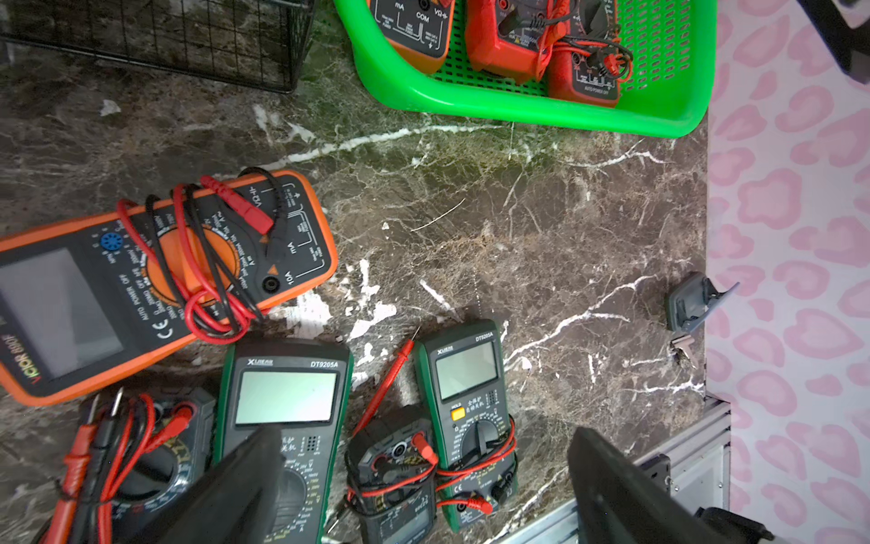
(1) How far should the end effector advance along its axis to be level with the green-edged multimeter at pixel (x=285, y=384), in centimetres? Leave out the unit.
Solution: 9.7
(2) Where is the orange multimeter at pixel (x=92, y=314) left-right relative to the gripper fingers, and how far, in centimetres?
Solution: left: 17.4
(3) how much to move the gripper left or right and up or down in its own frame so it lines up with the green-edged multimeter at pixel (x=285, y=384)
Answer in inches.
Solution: left: 3.9, down: 3.0
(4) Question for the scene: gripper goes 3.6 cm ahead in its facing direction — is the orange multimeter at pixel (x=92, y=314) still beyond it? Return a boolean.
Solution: true
